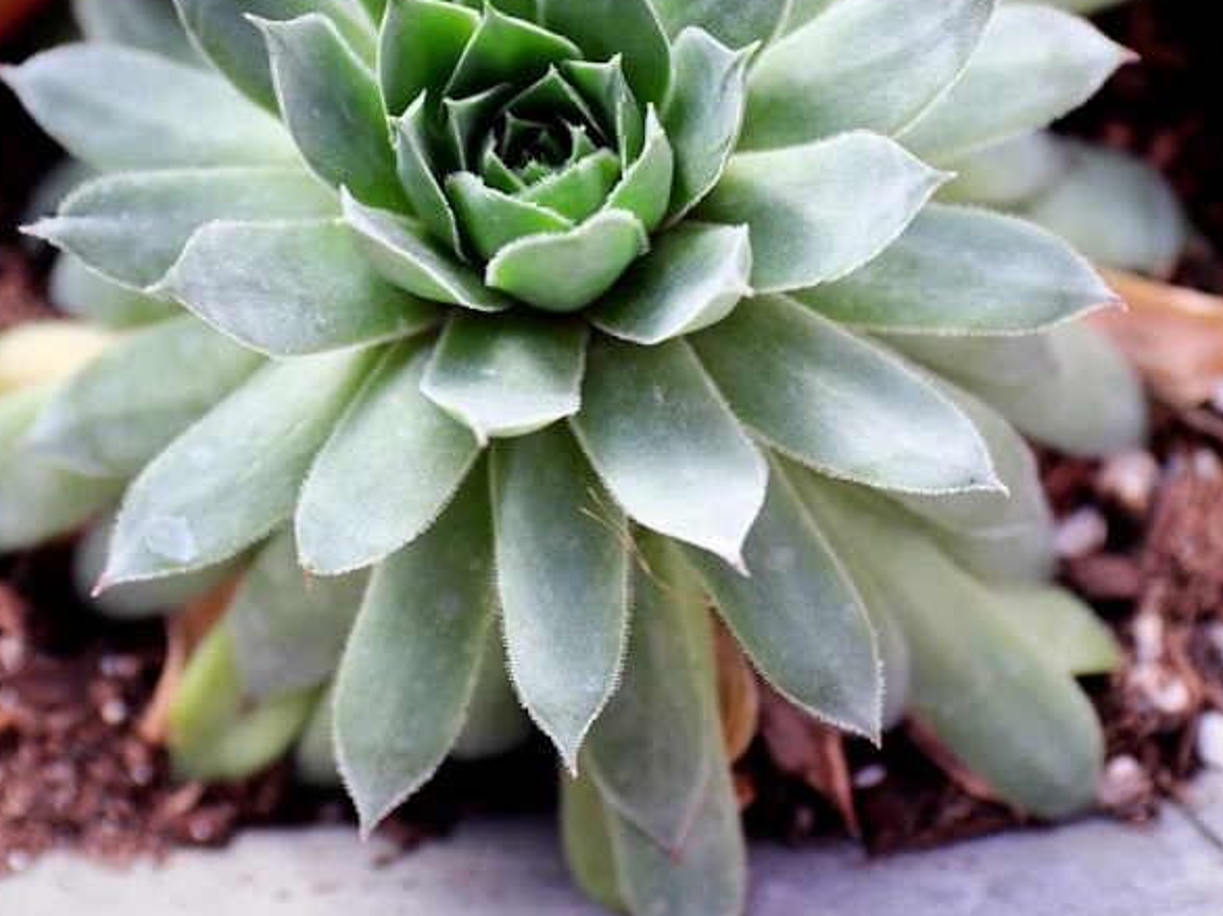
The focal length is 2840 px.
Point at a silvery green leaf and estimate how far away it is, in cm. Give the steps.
Pixel: (418, 654)
Edges: (360, 825), (481, 470)
Apparent size = √((481 − 360)² + (825 − 470)²) = 375 px
True size ≈ 3.0 cm
Distance = focal length × true size ÷ apparent size = 2840 × 3.0 ÷ 375 = 22.7 cm
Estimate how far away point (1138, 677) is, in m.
0.256
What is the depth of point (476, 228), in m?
0.213
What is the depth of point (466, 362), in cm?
21.3
